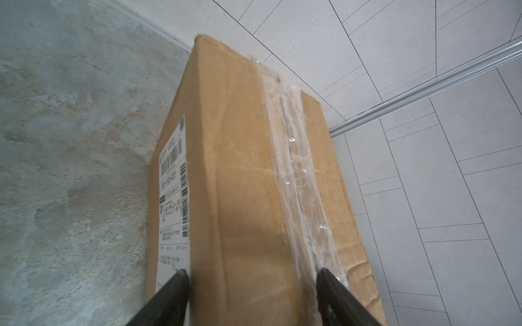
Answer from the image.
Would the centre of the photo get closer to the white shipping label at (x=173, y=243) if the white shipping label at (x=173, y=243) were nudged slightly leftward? no
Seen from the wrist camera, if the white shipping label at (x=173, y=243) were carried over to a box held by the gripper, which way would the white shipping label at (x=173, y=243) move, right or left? right
